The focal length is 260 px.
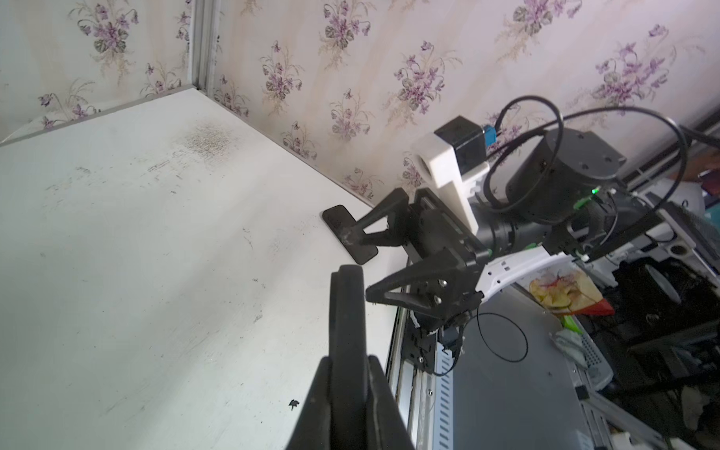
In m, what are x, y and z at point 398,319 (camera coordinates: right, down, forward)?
(0.078, 0.185, 0.565)

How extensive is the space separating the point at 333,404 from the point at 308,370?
0.390 metres

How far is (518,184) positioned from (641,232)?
319 millimetres

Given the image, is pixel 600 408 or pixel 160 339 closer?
pixel 160 339

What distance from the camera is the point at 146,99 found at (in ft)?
1.954

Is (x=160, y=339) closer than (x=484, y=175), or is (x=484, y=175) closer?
(x=484, y=175)

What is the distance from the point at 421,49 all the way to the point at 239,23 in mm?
453

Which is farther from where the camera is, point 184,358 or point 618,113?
point 618,113

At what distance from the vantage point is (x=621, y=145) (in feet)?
1.932

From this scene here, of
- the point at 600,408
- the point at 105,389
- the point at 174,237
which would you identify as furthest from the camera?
the point at 600,408

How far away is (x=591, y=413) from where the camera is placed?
66.7 centimetres

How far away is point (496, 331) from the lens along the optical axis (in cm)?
67.7

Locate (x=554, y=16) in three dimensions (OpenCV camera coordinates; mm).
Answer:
(364, -366, 504)

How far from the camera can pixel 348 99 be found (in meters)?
0.684

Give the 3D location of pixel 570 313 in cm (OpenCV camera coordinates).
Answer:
(60.5, 23.8, 79.6)

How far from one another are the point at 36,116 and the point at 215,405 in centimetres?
55.8

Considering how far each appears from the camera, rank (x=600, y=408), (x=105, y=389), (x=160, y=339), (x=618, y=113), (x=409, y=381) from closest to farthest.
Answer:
(x=105, y=389)
(x=160, y=339)
(x=409, y=381)
(x=618, y=113)
(x=600, y=408)

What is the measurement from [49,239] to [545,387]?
3.175ft

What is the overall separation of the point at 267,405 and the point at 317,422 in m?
0.369

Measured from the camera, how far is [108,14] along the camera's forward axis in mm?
470

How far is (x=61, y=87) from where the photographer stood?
1.494ft

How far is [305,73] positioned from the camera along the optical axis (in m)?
0.674

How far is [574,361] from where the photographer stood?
29.88 inches
